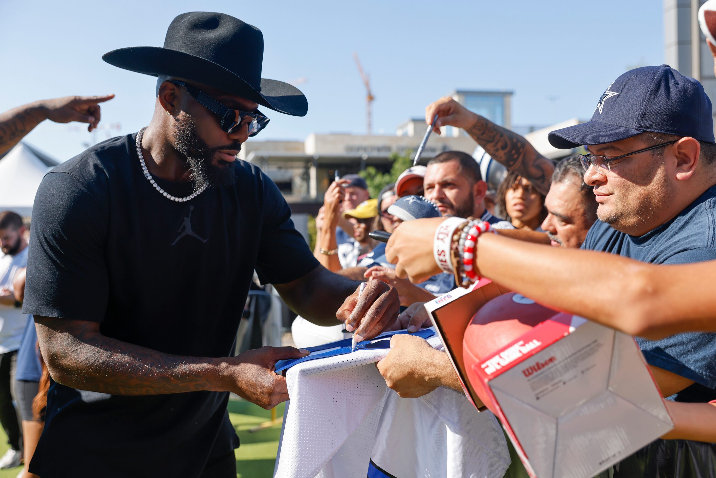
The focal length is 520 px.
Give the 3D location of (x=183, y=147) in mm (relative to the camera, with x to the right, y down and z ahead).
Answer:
(-802, -422, 2387)

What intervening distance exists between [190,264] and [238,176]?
0.55 metres

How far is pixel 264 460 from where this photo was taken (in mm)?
5347

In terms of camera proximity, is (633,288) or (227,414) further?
(227,414)

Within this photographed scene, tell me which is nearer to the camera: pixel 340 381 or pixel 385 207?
pixel 340 381

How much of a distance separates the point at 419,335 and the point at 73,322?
4.56 ft

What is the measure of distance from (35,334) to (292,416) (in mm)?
4137

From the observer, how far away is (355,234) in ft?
22.2

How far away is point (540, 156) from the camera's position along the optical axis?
437cm

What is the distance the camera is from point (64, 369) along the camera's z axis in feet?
6.63

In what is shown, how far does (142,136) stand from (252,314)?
4.15 metres

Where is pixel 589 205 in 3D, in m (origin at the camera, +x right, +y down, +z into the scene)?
(1.46, -0.21, 3.29)

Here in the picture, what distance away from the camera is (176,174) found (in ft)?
7.96

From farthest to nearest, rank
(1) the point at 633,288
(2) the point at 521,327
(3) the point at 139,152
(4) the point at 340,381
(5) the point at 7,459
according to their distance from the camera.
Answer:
(5) the point at 7,459, (3) the point at 139,152, (4) the point at 340,381, (2) the point at 521,327, (1) the point at 633,288

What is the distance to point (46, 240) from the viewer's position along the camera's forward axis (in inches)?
79.9

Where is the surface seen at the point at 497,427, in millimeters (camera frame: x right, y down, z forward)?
(554, 749, 2071)

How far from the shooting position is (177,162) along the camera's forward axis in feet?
7.97

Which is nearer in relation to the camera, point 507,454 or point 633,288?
point 633,288

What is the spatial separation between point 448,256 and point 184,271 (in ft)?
4.76

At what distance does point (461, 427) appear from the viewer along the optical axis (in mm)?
2031

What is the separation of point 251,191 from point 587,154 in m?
1.59

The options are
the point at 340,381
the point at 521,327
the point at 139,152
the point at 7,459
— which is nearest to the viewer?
the point at 521,327

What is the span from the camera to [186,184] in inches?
95.6
